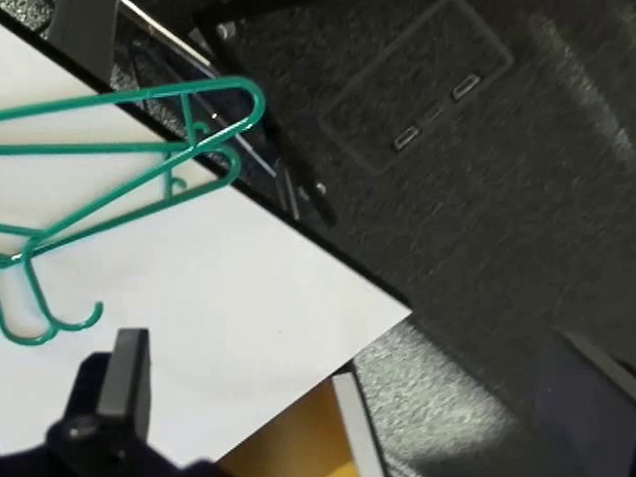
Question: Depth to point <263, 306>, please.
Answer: Around 71.5 cm.

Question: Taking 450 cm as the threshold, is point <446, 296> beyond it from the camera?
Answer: No.

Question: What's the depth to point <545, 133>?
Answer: Somewhere near 156.7 cm.

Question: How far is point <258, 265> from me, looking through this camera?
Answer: Maybe 68.2 cm.

